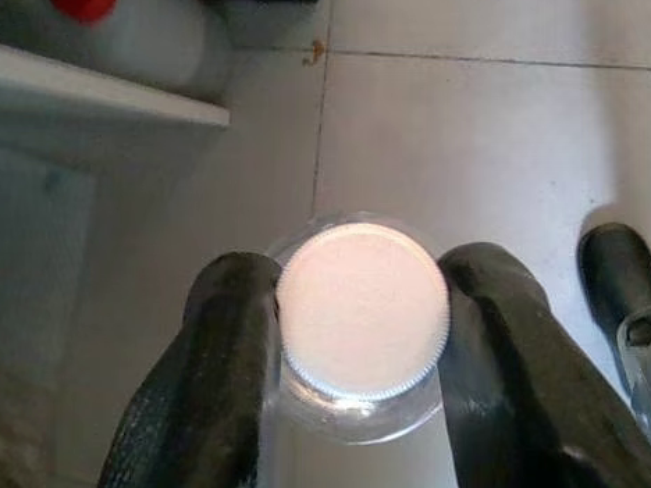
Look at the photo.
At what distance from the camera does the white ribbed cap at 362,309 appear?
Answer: Approximately 9.1cm.
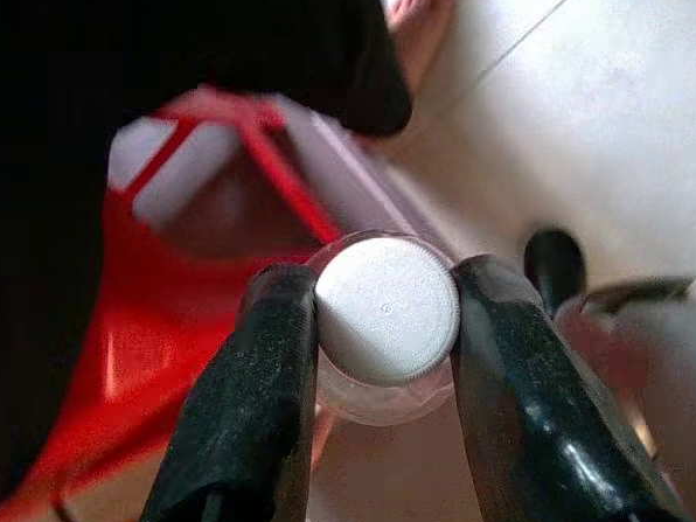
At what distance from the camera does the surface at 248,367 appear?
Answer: Approximately 6.3cm.
